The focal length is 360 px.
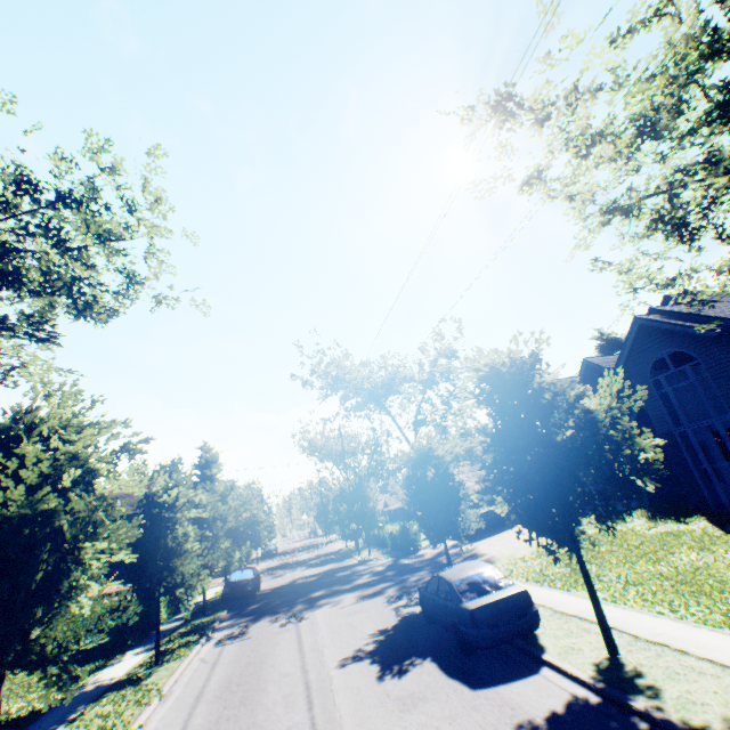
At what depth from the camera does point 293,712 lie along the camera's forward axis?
775 centimetres

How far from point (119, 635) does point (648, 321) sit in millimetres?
27578

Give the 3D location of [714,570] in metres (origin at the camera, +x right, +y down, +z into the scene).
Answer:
(10.32, 6.08, 10.77)

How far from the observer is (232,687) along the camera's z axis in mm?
9680

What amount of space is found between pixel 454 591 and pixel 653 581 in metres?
6.90

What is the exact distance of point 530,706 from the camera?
641 cm

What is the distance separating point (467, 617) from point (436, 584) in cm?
219

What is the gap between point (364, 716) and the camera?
278 inches

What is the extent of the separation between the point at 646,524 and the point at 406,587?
39.3 feet

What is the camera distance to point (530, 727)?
5875mm

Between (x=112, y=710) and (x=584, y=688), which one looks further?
(x=112, y=710)

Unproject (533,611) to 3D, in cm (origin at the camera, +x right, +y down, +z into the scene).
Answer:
(401, 588, 870)

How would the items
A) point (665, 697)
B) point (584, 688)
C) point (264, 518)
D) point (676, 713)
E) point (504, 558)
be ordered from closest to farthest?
1. point (676, 713)
2. point (665, 697)
3. point (584, 688)
4. point (504, 558)
5. point (264, 518)

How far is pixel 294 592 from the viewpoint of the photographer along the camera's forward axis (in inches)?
839

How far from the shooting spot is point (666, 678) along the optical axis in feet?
20.6

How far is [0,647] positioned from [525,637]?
10376mm

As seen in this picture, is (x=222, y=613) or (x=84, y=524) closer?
(x=84, y=524)

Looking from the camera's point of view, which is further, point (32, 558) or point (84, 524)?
point (84, 524)

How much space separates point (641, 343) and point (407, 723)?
1856cm

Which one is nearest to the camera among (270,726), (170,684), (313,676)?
(270,726)

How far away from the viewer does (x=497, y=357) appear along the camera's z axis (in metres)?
9.90

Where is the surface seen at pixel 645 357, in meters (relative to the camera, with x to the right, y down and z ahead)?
(13.59, -0.36, 17.72)

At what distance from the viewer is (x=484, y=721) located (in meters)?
6.24
